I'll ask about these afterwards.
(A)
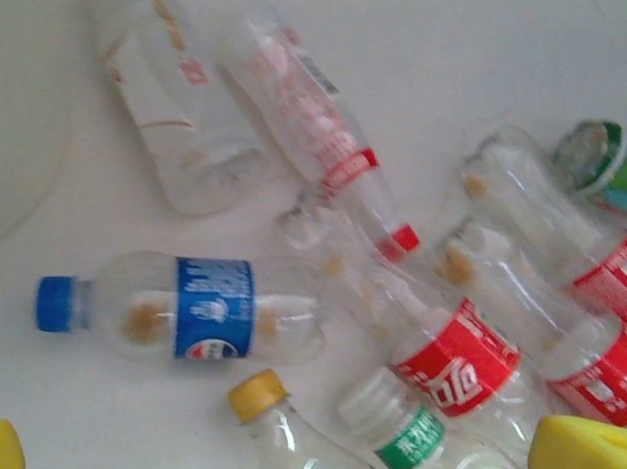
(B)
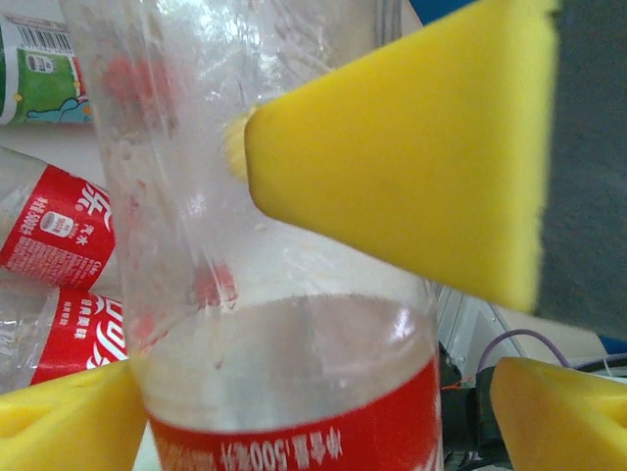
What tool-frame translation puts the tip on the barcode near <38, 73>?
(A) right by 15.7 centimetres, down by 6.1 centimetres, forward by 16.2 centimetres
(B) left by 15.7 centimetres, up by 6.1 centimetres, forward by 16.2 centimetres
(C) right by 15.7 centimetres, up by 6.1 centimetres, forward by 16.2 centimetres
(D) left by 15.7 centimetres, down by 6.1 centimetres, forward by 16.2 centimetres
B
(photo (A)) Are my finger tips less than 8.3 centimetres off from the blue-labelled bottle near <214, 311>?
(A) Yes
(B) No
B
